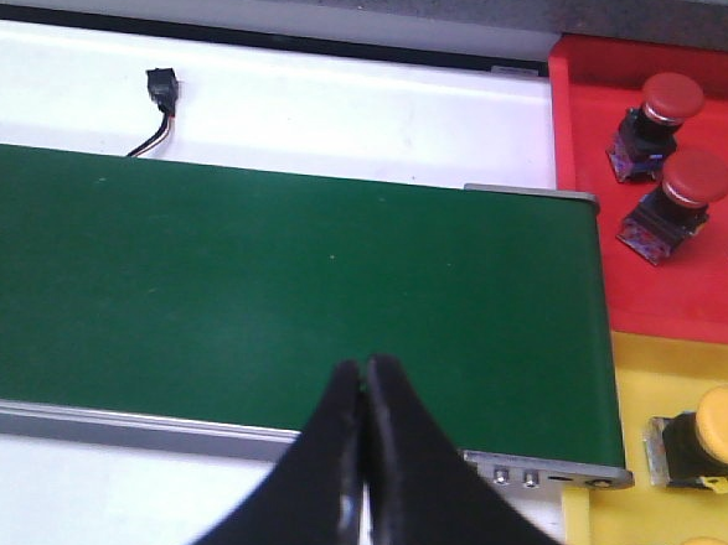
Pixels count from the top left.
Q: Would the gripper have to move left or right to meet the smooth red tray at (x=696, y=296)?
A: right
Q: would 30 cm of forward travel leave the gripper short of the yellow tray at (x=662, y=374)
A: no
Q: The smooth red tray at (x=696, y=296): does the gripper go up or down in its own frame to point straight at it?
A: down
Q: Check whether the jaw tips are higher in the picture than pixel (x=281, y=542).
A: yes
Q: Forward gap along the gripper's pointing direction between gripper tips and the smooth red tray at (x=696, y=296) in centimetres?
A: 26.4 cm
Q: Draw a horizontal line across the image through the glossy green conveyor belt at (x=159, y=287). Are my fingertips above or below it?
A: below
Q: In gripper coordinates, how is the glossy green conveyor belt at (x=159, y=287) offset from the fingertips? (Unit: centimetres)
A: 11.0 cm to the left, 6.5 cm down and 19.1 cm forward
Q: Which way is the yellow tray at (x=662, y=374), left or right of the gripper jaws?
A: right
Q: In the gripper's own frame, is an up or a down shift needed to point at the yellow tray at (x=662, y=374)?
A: down
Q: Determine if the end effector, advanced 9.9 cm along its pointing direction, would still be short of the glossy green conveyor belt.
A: yes
